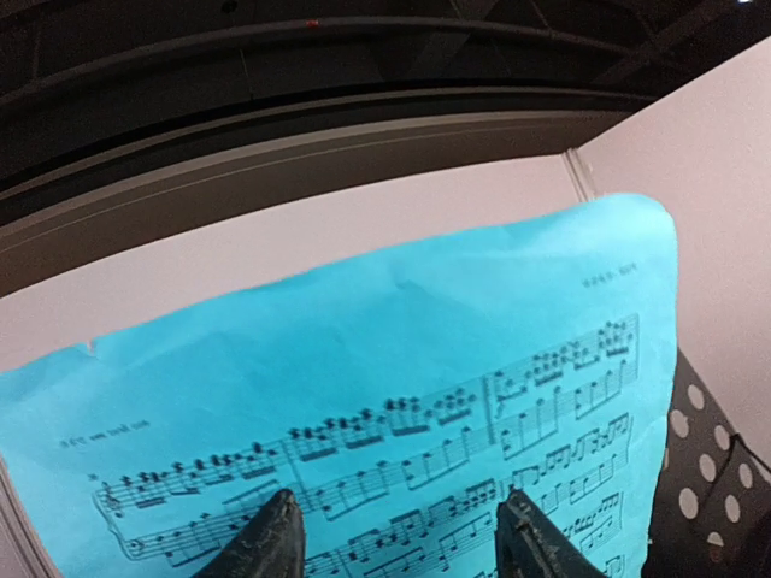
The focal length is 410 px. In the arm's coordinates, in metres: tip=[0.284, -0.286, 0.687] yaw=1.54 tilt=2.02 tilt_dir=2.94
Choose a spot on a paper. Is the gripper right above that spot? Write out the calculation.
Paper: pixel (400, 384)
Spot straight below the gripper: (400, 511)
Offset right in the image ≈ 0.011 m
Offset up in the image ≈ -0.003 m
Image right, in the arm's axes = (cos(yaw), sin(yaw)) = (cos(1.54), sin(1.54)) = (0.031, 1.000)
Image up, in the arm's axes = (-sin(yaw), cos(yaw)) = (-1.000, 0.031)
Move = offset right × image right + offset up × image up = 0.011 × (0.031, 1.000) + (-0.003) × (-1.000, 0.031) = (0.003, 0.011) m
New position = tip + move = (0.284, -0.286) + (0.003, 0.011) = (0.287, -0.275) m
Length of the move = √(0.003² + 0.011²) = 0.011 m
Lined up (within 0.02 m)? 0.011 < 0.02, so yes
